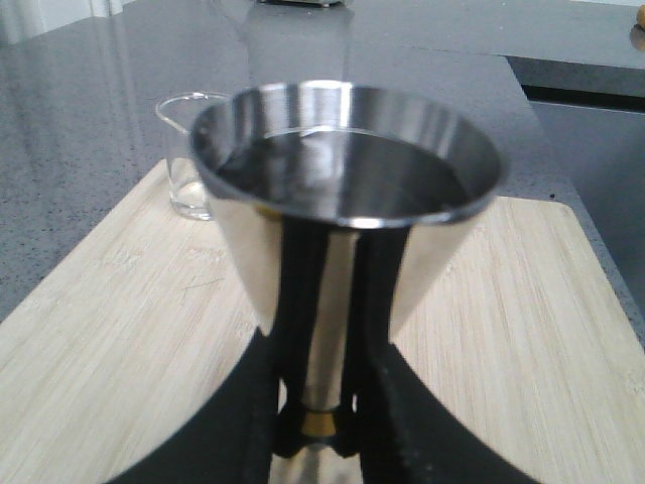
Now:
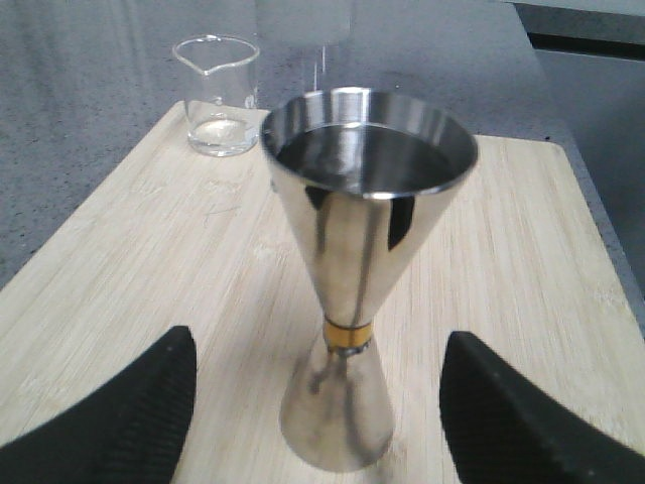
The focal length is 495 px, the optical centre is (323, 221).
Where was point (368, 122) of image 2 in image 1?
moved
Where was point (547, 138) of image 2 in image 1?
[552, 196]
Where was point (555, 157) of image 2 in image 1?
[564, 218]
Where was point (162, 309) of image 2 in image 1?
[126, 410]
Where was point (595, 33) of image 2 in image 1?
[589, 85]
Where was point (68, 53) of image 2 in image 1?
[50, 107]
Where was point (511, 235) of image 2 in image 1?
[526, 310]
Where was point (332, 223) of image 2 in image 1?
moved
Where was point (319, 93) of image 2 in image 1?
moved
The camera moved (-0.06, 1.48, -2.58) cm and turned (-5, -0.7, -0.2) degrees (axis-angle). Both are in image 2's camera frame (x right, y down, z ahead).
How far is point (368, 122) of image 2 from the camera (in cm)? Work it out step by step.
Match in image 1: it moved, so can't triangulate
Depth ≈ 13.1 cm
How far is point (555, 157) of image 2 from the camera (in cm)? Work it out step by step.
Match in image 1: (564, 218)
Lens distortion: small
Without the rotation = (564, 218) rotated by (5, 0.7, 0.2) degrees = (573, 175)
Shift in x = 573 − 555 = 18 px
Pixels from centre = 573 − 323 = 250 px
Depth = (focal length × move right − pixels from centre × move ahead) / shift = (495 × (-0.06) − 250 × (-2.58)) / 18 = (-29.7 − (-645)) / 18 = 615.3 / 18 = 34.2 cm
